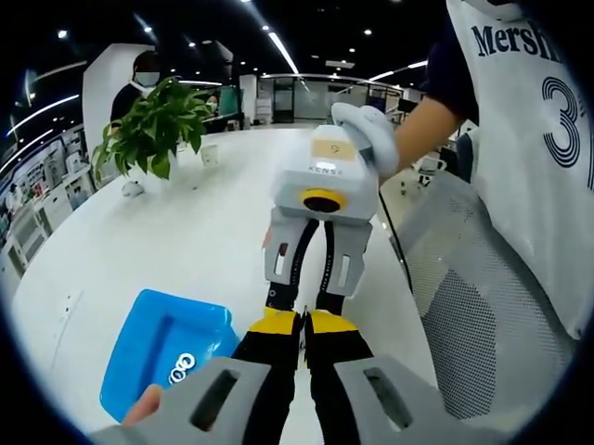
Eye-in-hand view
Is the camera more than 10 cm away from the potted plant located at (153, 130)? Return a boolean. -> true
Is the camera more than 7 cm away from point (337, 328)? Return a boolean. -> true
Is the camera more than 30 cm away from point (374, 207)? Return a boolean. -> false
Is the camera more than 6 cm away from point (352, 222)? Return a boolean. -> true
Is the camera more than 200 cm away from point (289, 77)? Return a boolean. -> true
